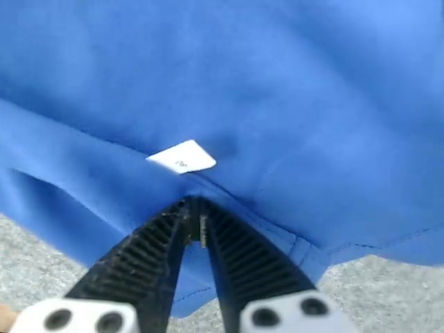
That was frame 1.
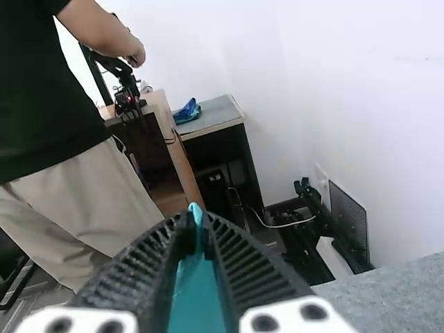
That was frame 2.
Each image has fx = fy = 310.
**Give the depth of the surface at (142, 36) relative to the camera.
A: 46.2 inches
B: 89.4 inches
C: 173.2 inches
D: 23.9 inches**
A: 46.2 inches

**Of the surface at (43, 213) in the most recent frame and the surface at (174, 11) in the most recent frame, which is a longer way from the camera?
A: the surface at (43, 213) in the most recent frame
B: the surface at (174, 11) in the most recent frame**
B: the surface at (174, 11) in the most recent frame

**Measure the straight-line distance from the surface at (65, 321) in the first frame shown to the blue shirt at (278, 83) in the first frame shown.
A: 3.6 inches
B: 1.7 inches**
A: 3.6 inches

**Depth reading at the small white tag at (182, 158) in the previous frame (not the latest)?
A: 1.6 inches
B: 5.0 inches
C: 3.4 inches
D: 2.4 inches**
B: 5.0 inches

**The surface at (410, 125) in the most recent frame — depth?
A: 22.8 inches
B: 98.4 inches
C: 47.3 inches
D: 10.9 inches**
A: 22.8 inches

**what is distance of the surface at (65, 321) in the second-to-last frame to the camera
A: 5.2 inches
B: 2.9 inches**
B: 2.9 inches

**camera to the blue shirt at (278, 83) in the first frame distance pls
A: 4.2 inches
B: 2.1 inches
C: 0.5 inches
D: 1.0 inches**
A: 4.2 inches

